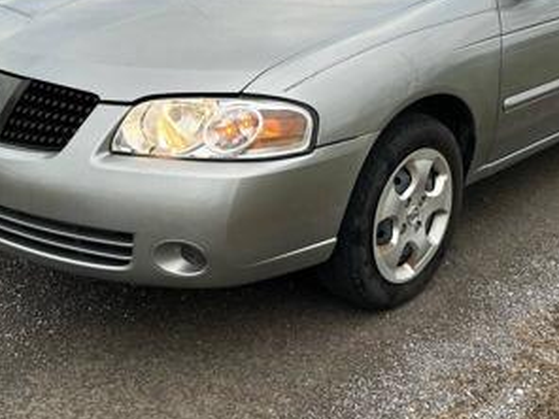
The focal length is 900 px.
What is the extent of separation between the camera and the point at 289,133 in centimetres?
258

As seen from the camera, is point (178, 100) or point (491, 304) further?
point (491, 304)

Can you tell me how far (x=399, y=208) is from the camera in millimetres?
3054

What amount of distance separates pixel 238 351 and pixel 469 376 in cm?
74

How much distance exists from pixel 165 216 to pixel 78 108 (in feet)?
1.42

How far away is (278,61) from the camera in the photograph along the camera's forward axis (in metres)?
2.65

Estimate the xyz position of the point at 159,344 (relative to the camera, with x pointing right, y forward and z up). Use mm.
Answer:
(-383, 3024, -434)

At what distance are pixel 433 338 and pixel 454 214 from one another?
0.51 m

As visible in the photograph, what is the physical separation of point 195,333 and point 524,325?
3.73 ft

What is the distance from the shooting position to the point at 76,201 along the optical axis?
2593 mm

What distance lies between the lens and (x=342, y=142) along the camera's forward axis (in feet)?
8.80

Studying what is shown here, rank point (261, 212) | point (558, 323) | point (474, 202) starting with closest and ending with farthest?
point (261, 212), point (558, 323), point (474, 202)

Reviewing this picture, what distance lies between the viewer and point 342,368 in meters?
2.89

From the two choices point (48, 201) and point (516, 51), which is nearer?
point (48, 201)

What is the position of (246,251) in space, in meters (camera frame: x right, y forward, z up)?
(-0.09, 2.61, -0.12)

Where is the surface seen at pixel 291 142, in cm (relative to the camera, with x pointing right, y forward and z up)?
(4, 259, 19)

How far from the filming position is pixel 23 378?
113 inches

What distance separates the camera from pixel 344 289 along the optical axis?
10.0ft

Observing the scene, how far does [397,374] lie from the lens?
2.86m

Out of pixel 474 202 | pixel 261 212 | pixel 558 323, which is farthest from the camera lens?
pixel 474 202

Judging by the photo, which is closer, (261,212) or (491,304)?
(261,212)

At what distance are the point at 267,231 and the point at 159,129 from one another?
0.42 m

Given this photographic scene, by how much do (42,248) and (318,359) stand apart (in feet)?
3.02
